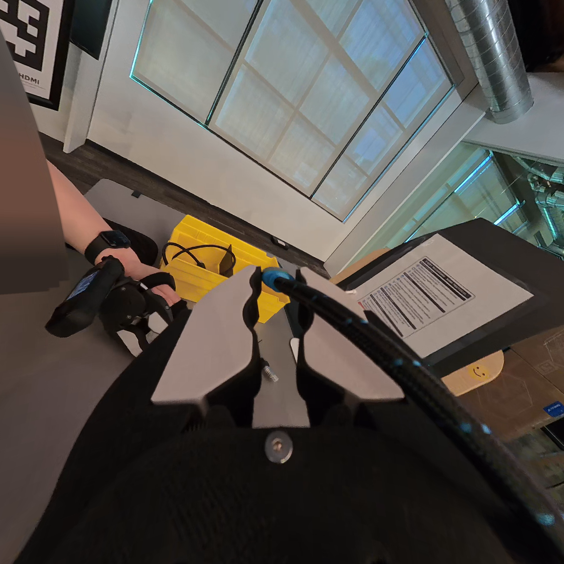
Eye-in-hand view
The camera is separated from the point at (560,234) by 13.7 feet.
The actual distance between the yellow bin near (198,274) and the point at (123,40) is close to 9.1 feet.
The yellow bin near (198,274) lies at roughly 1.6 feet from the camera.
